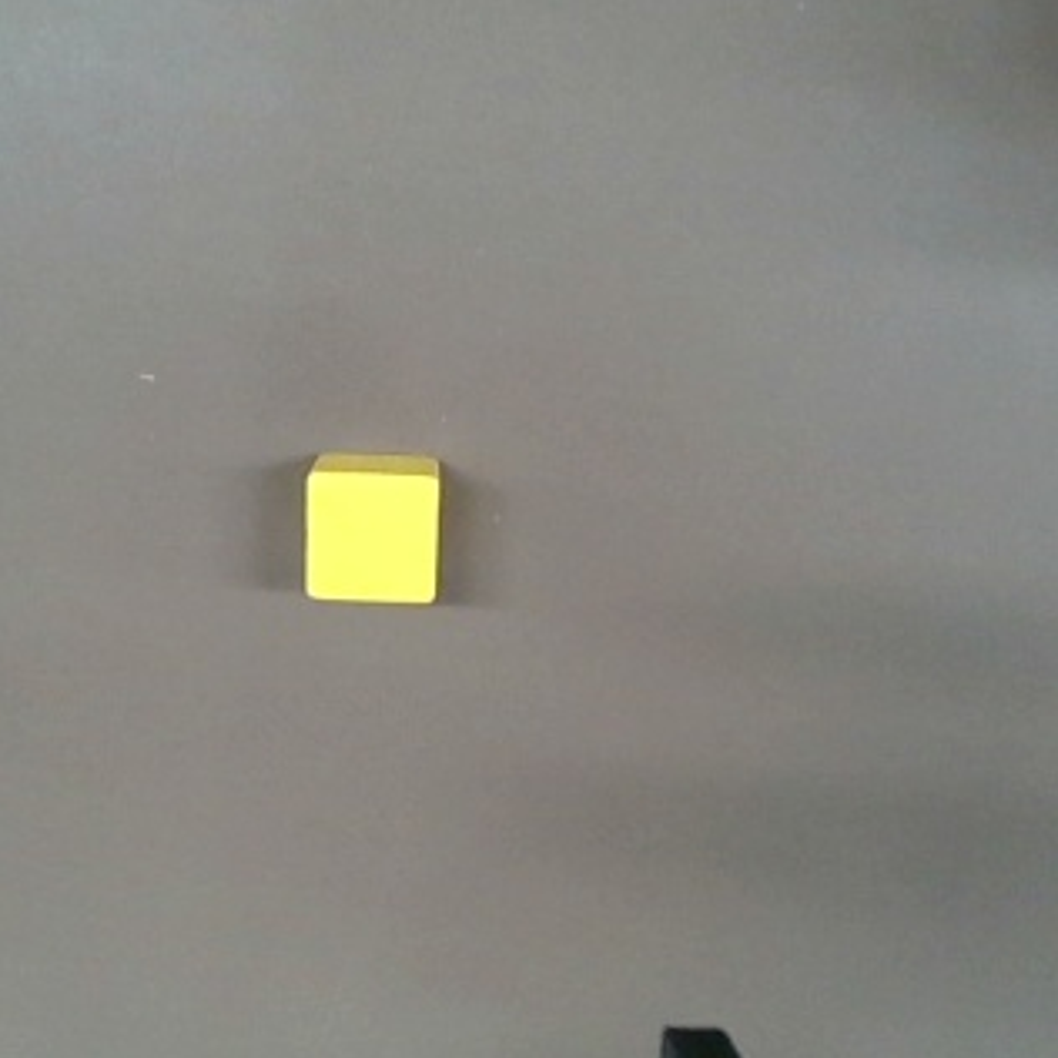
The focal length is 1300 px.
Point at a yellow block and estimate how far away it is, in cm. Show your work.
Pixel: (373, 500)
Edges: (373, 457), (373, 600)
Size in the image = 600 - 457 = 143 px
Actual size ≈ 5.6 cm
Distance = focal length × actual size / size in the image = 1300 × 5.6 / 143 = 50.9 cm
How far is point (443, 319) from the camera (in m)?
0.521
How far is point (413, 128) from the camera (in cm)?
50.2
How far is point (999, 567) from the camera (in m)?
0.536
